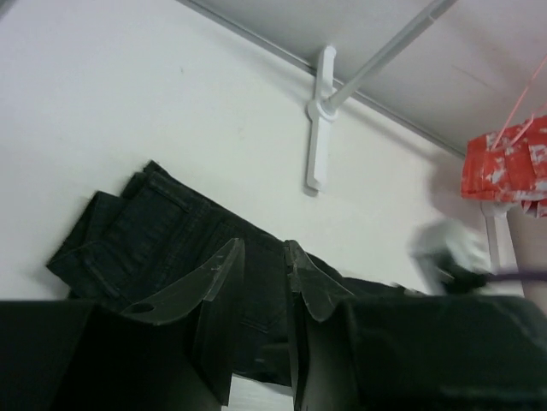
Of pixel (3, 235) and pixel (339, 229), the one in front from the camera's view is pixel (3, 235).
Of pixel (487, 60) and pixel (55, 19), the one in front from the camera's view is pixel (55, 19).
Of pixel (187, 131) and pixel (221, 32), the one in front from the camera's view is pixel (187, 131).
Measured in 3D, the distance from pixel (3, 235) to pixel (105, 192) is 111 millimetres.
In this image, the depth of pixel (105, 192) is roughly 416 millimetres.
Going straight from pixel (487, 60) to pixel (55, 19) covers 809 millimetres.
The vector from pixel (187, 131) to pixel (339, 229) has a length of 291 millimetres.
